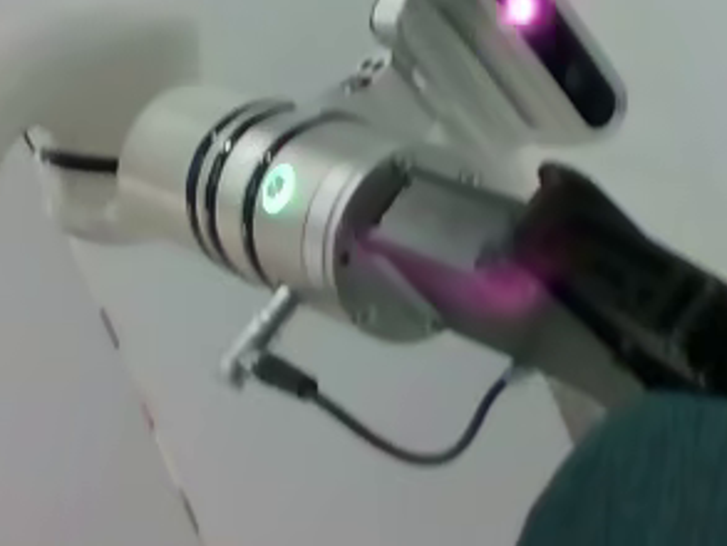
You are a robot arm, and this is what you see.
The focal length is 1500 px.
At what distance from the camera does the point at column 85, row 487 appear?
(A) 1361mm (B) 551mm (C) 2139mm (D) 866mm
A
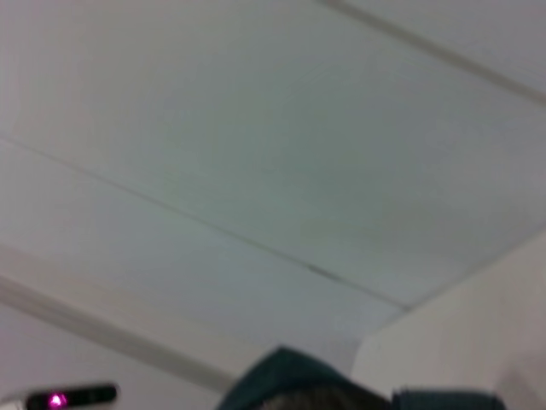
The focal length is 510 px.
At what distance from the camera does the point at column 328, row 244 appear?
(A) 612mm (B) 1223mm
A
